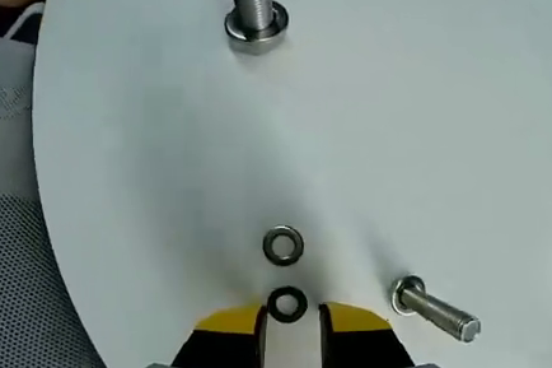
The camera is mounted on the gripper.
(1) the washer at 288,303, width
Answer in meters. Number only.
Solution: 0.019
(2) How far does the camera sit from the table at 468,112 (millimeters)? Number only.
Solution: 135
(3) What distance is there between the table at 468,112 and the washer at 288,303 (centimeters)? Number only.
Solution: 15.6
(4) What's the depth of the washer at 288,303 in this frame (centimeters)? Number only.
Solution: 12.4
